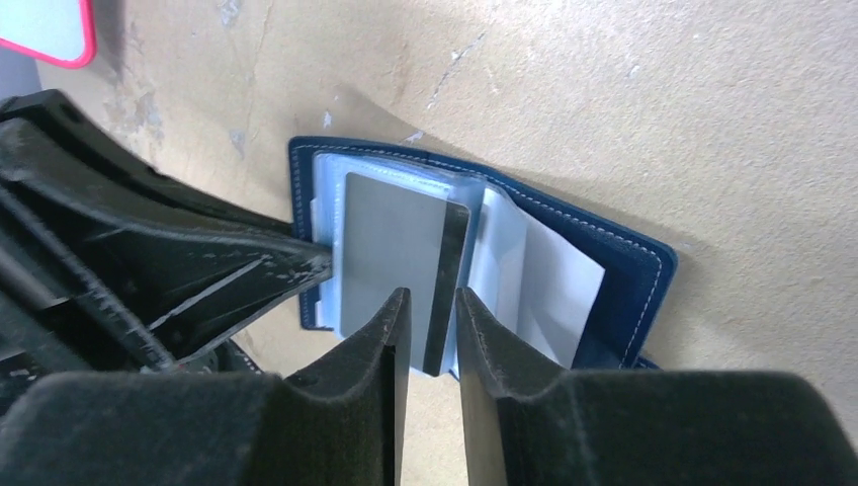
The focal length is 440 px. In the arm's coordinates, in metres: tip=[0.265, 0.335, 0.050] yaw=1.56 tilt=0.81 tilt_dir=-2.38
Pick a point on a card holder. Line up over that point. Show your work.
Card holder: at (635, 258)
Where the gripper would land: (477, 268)
Gap right in the picture ~ 0.056 m
Gap up in the picture ~ 0.015 m
Picture right, in the arm's axes = (cos(yaw), sin(yaw)) = (cos(1.56), sin(1.56)) = (0.011, 1.000)
Picture up, in the arm's axes = (-sin(yaw), cos(yaw)) = (-1.000, 0.011)
Move = gap right * picture right + gap up * picture up = 0.056 * (0.011, 1.000) + 0.015 * (-1.000, 0.011) = (-0.014, 0.056) m
Goal = tip + move = (0.265, 0.335) + (-0.014, 0.056) = (0.251, 0.391) m
Distance to move = sqrt((-0.014)**2 + 0.056**2) = 0.058 m
Lined up already (within 0.02 m)? 0.058 >= 0.02, so no
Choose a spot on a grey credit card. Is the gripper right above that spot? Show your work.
Grey credit card: at (403, 227)
Where the gripper would land: (477, 268)
Gap right in the picture ~ -0.026 m
Gap up in the picture ~ 0.016 m
Picture right, in the arm's axes = (cos(yaw), sin(yaw)) = (cos(1.56), sin(1.56)) = (0.011, 1.000)
Picture up, in the arm's axes = (-sin(yaw), cos(yaw)) = (-1.000, 0.011)
Move = gap right * picture right + gap up * picture up = -0.026 * (0.011, 1.000) + 0.016 * (-1.000, 0.011) = (-0.016, -0.026) m
Goal = tip + move = (0.265, 0.335) + (-0.016, -0.026) = (0.249, 0.309) m
Distance to move = sqrt((-0.016)**2 + (-0.026)**2) = 0.031 m
Lined up (within 0.02 m)? 0.031 >= 0.02, so no
